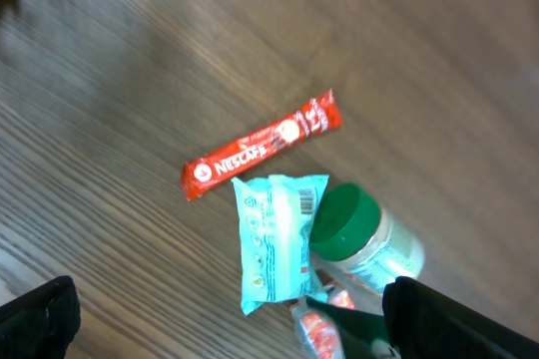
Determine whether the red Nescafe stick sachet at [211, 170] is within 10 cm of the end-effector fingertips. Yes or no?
No.
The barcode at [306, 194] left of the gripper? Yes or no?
No.
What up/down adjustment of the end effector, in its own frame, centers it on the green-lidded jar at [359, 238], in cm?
The up/down move of the end effector in its own frame that lines it up with the green-lidded jar at [359, 238] is 7.7 cm down.
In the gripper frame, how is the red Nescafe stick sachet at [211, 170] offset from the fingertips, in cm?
It's 2.0 cm to the left, 4.2 cm down and 18.2 cm forward in the gripper's frame.
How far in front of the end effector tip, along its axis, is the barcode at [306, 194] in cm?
16.6 cm from the fingertips.
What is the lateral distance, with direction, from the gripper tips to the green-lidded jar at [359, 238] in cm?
From here, 9.6 cm to the right.
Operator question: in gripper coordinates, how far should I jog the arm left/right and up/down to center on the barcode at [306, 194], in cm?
The sideways and vertical offset from the gripper's axis to the barcode at [306, 194] is 6.0 cm to the right and 5.8 cm down.
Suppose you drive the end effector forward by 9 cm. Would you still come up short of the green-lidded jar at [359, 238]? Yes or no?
Yes.
